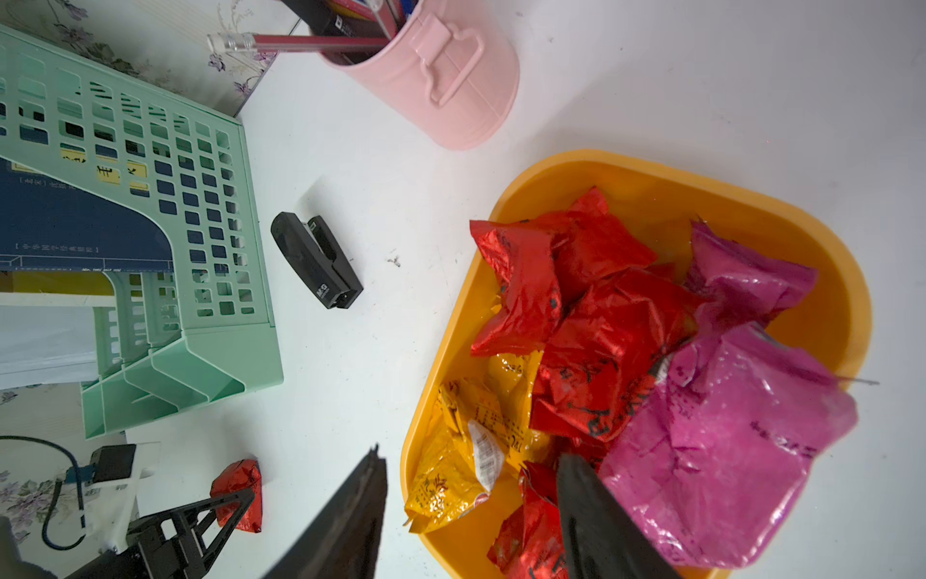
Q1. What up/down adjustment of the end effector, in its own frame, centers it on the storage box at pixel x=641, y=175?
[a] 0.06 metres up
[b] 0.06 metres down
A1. [a]

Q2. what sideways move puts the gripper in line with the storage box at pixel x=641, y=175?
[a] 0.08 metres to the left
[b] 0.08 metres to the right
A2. [b]

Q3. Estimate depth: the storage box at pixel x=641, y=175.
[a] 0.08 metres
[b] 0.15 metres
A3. [b]

